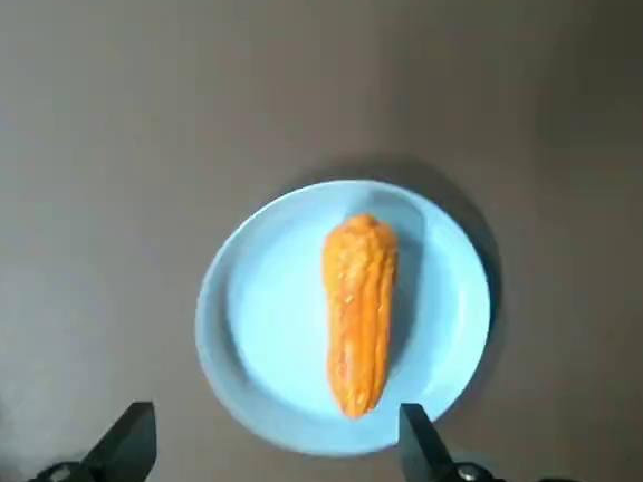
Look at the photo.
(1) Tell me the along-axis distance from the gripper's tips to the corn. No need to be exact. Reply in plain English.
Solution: Roughly 9 cm ahead of the tips.
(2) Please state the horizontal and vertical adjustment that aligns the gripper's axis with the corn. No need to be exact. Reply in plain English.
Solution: The move is 4 cm right and 1 cm up.
